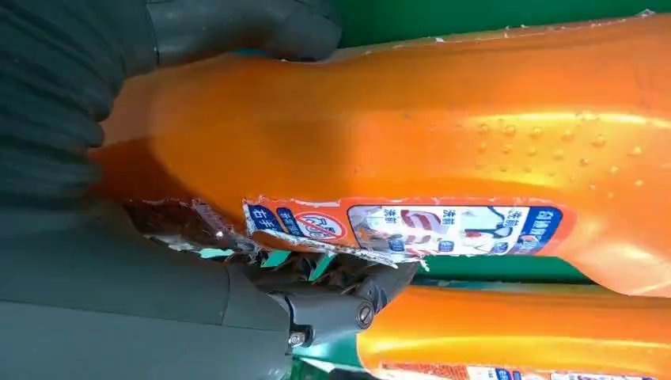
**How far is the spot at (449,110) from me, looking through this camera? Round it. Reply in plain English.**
The camera sees the spot at (449,110) at a depth of 0.09 metres.

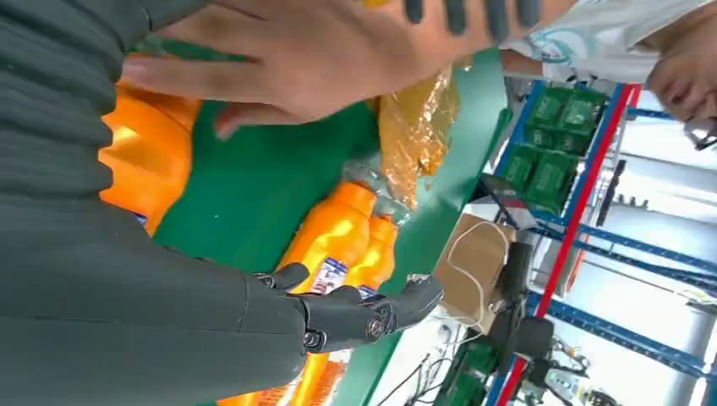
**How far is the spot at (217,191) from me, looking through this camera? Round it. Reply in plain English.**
The camera sees the spot at (217,191) at a depth of 0.32 metres.

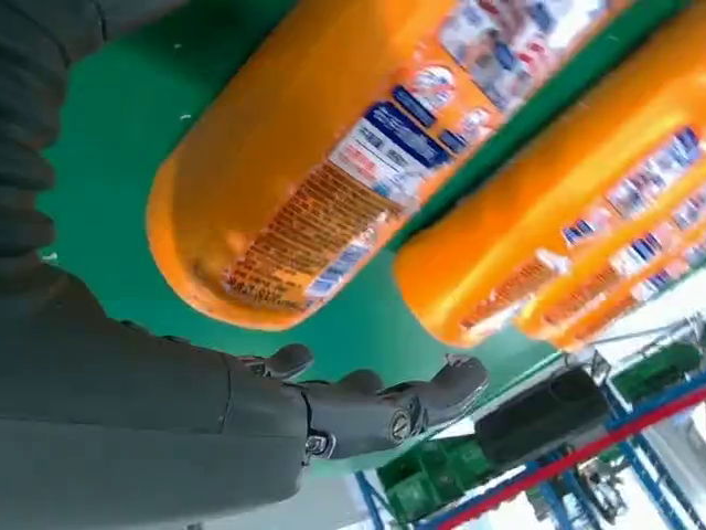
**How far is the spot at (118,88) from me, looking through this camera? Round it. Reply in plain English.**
The camera sees the spot at (118,88) at a depth of 0.16 metres.

